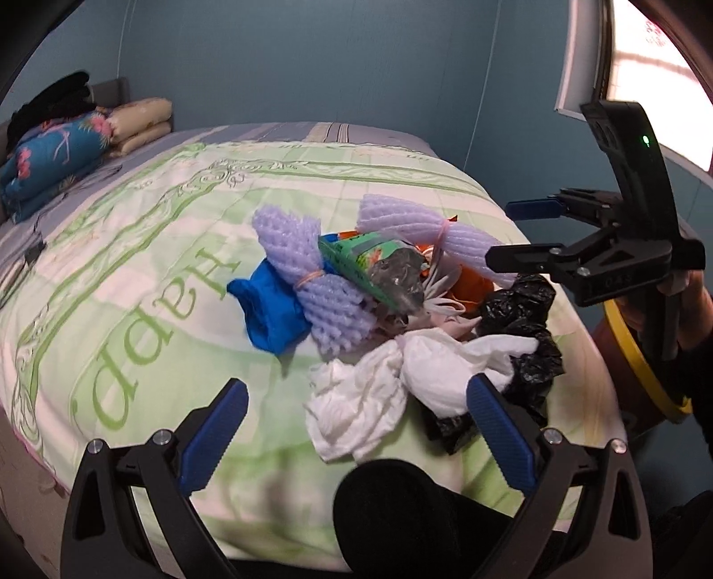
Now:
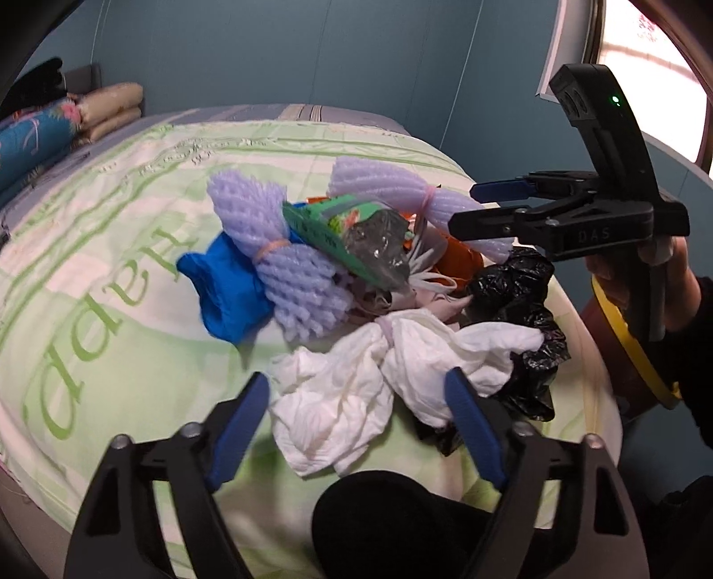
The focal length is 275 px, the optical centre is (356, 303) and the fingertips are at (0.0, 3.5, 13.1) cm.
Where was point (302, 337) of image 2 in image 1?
[334, 351]
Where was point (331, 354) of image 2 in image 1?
[358, 364]
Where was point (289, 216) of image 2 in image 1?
[324, 249]
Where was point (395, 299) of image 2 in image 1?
[411, 321]
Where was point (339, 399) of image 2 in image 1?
[359, 399]
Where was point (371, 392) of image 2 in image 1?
[385, 394]
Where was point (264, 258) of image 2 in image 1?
[303, 285]
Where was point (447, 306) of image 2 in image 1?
[457, 327]
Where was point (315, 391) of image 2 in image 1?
[341, 392]
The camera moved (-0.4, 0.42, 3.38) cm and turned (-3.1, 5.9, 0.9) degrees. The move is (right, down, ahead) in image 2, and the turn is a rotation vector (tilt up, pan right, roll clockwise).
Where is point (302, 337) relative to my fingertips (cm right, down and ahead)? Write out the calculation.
Same point in image 1: (334, 351)
Lens distortion: small
With the camera's turn undone = (334, 351) rotated by (3.1, -5.9, -0.9) degrees = (306, 337)
Disparity in x = 306 − 302 = 4 px, too small to triangulate
Estimated depth ≈ 14.3 cm
Right of the camera = (x − centre x) × depth ÷ focal length = (302 − 356) × 14.3 ÷ 275 = -2.8 cm
Down from the camera = (y − centre y) × depth ÷ focal length = (337 − 303) × 14.3 ÷ 275 = 1.8 cm
Offset = (right, down, depth) − fingertips = (-2.8, 1.8, 14.3) − (0.0, 3.5, 13.1) = (-2.8, -1.7, 1.2) cm
Is that point where the fingertips would close? no
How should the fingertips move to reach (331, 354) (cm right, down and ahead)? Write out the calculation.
Same point in image 1: (358, 364)
Lens distortion: small
With the camera's turn undone = (358, 364) rotated by (3.1, -5.9, -0.9) degrees = (331, 349)
Disparity in y = 349 − 354 = -5 px, too small to triangulate
Estimated depth ≈ 13.2 cm
Right of the camera = (x − centre x) × depth ÷ focal length = (331 − 356) × 13.2 ÷ 275 = -1.2 cm
Down from the camera = (y − centre y) × depth ÷ focal length = (354 − 303) × 13.2 ÷ 275 = 2.4 cm
Offset = (right, down, depth) − fingertips = (-1.2, 2.4, 13.2) − (0.0, 3.5, 13.1) = (-1.2, -1.1, 0.1) cm
Is that point where the fingertips would close? yes
